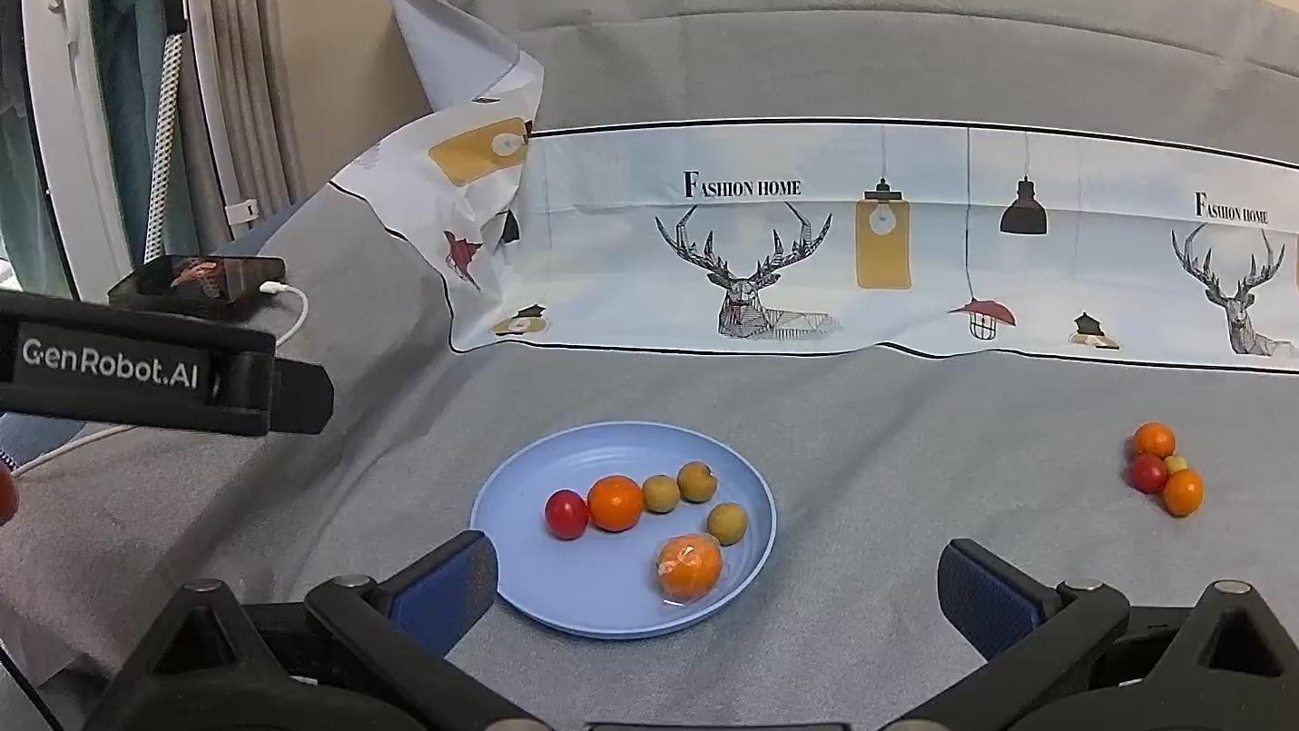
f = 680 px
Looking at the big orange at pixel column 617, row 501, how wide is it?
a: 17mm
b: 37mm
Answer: b: 37mm
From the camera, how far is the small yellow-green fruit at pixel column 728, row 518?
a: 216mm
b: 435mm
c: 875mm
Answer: b: 435mm
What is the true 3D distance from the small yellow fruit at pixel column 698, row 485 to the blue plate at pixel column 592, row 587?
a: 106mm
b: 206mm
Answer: a: 106mm
